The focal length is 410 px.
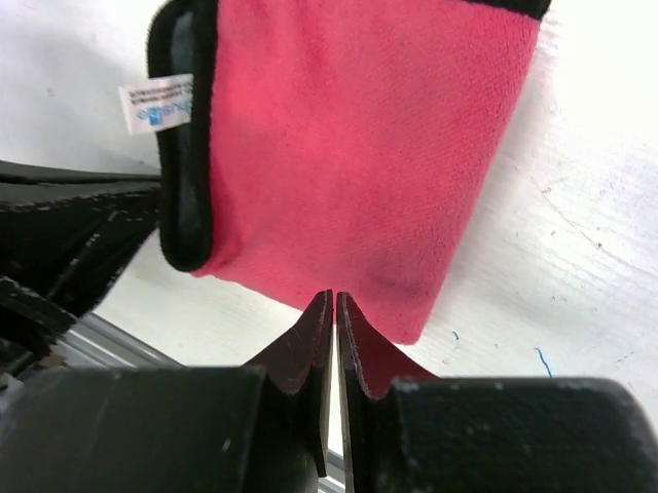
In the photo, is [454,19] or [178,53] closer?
[454,19]

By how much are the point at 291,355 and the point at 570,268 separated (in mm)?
141

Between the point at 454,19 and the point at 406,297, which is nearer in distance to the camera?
the point at 454,19

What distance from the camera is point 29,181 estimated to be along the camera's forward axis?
16.2 centimetres

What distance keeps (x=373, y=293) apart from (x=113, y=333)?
0.213 m

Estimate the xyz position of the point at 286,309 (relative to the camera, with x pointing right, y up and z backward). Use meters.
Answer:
(-0.029, -0.032, -0.232)

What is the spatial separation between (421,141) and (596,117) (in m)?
0.065

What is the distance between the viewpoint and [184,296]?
0.253m

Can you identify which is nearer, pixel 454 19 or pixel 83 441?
pixel 83 441

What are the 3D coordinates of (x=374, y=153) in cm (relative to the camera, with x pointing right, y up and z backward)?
(1.5, 4.0, -16.2)

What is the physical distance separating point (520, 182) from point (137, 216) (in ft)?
0.577

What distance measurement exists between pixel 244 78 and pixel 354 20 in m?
0.053

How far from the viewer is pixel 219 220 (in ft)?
0.639

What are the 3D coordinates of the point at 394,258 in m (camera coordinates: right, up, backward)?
(0.024, -0.002, -0.174)

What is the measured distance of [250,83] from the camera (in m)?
0.171

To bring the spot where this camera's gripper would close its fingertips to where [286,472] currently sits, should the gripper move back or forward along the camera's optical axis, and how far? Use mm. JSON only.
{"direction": "back", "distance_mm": 100}

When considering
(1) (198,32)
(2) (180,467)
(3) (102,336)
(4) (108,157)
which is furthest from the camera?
(3) (102,336)

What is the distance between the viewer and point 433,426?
0.103 feet

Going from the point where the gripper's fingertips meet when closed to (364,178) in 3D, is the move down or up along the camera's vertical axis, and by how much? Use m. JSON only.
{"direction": "up", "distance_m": 0.049}

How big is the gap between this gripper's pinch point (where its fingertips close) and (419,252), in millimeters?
45

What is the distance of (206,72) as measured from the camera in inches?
6.81

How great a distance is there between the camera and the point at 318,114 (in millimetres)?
165

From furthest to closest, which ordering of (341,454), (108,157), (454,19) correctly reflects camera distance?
1. (108,157)
2. (454,19)
3. (341,454)

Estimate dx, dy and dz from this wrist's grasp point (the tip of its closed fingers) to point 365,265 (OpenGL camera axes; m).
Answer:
(0.014, 0.012, -0.030)

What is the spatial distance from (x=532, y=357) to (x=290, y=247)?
129 mm

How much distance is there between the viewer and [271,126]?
0.570ft

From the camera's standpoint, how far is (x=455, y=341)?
205mm
